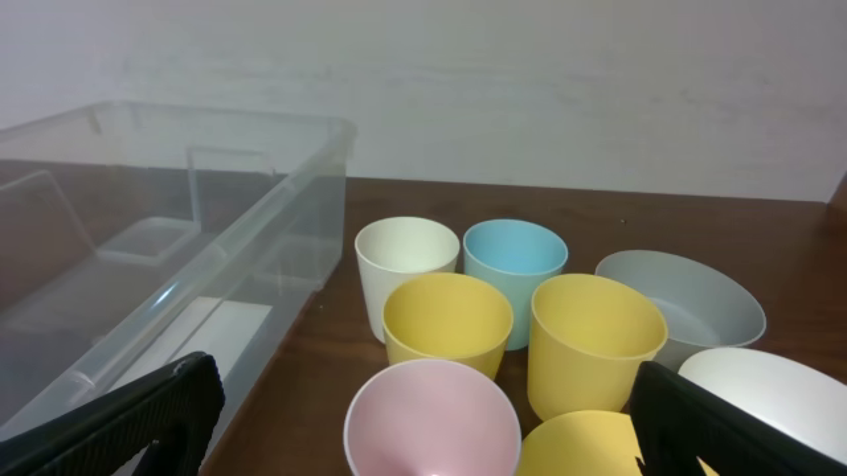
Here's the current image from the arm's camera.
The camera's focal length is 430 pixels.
<question>Please state the horizontal and vertical adjustment that aligns the gripper's axis with the pink cup. Answer in a sentence.</question>
<answer>Relative to where the gripper currently aims, the pink cup lies 0.5 cm to the right and 11.6 cm down.</answer>
<question>What's the remaining forward stroke to the pink cup? Answer in a sentence.</question>
<answer>The along-axis distance from the fingertips to the pink cup works out to 9.6 cm.</answer>
